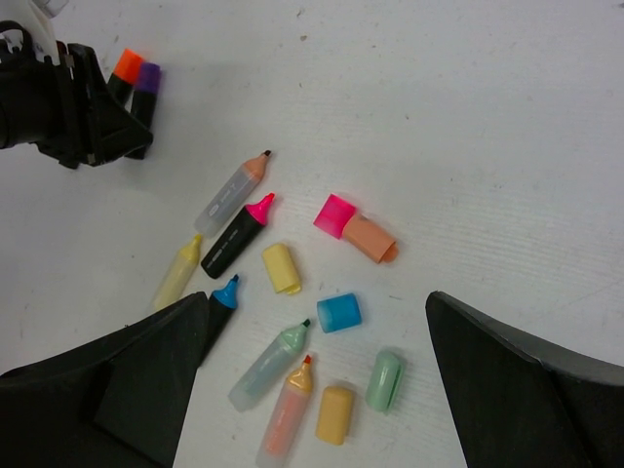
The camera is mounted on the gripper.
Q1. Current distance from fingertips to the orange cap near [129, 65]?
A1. 0.407 m.

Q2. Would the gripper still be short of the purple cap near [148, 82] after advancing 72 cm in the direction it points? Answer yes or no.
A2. No.

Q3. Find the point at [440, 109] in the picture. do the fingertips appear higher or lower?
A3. Lower.

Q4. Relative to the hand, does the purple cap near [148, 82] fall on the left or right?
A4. Left.

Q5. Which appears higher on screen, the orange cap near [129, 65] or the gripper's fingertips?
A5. The orange cap near [129, 65].

